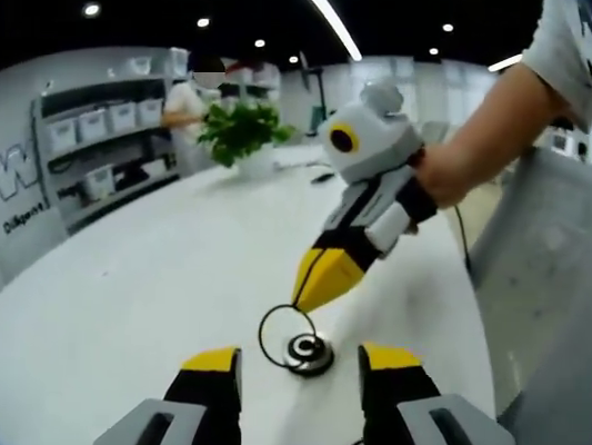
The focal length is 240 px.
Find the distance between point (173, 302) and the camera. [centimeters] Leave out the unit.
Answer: 26.4
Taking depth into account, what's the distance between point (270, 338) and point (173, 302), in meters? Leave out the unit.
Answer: 0.147
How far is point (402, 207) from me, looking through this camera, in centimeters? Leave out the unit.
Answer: 15.6
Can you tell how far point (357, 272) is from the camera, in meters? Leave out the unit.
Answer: 0.150
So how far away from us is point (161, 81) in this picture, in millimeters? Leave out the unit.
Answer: 1866
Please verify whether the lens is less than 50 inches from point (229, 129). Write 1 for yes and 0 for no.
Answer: 1
